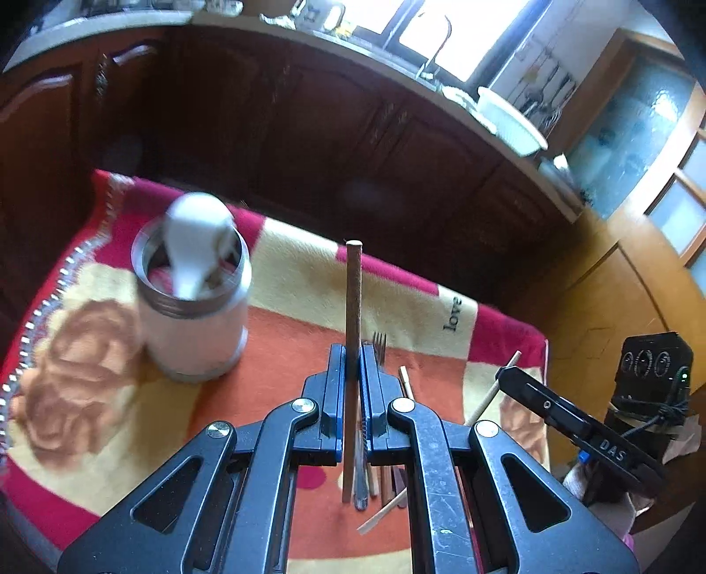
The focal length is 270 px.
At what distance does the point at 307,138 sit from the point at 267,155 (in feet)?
0.537

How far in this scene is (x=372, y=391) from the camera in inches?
3.43

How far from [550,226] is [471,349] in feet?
3.188

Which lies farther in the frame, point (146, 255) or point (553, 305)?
point (553, 305)

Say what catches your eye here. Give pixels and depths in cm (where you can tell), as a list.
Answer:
- fork (378, 345)
- white spoon (194, 247): 17.5 cm
- black box (653, 367)
- brown wooden chopstick (353, 292)
- white cup (194, 318): 15.1 cm

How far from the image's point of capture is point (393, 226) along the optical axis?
3.525 feet

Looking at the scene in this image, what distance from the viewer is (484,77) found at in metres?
0.987

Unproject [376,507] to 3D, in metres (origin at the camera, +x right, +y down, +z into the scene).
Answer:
(0.028, 0.227, 0.215)

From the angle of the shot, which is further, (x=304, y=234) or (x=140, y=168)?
(x=140, y=168)

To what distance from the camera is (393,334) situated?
1.156 ft

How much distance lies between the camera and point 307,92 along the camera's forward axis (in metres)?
0.699

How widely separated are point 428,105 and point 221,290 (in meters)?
0.861

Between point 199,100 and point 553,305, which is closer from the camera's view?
point 199,100

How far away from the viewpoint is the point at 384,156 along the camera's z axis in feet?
2.824

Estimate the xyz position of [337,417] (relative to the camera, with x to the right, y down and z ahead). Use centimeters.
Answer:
(-0.3, 3.8, 7.5)

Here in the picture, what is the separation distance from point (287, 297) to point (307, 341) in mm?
55

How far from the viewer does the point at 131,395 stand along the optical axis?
177 millimetres

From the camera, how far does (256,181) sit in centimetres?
96.1
